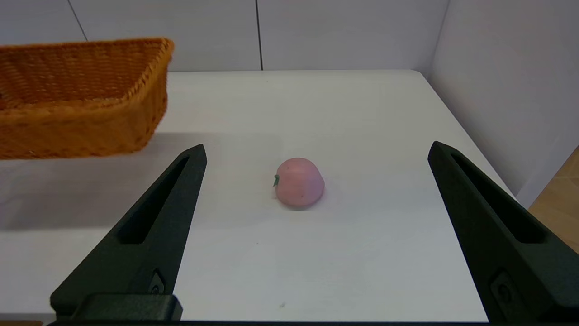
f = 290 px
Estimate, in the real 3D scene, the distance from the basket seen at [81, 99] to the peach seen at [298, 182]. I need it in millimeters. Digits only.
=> 373
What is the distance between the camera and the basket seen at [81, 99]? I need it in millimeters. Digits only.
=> 451
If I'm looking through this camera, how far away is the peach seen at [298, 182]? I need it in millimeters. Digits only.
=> 339
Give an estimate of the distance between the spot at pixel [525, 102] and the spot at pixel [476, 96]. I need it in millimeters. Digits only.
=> 113
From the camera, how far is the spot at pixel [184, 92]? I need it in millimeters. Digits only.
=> 636
